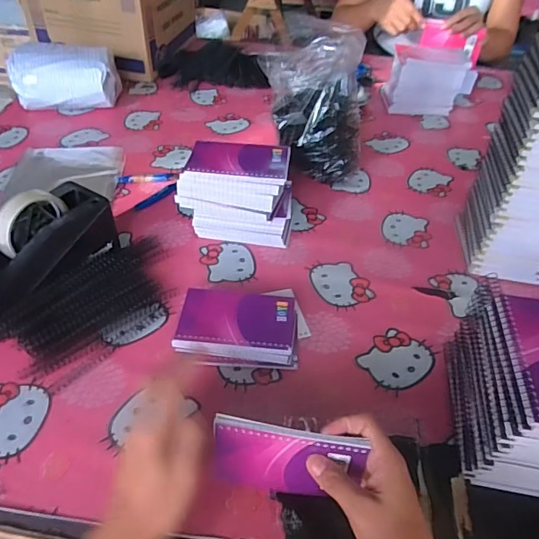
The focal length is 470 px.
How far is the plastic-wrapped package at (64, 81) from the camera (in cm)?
91.1
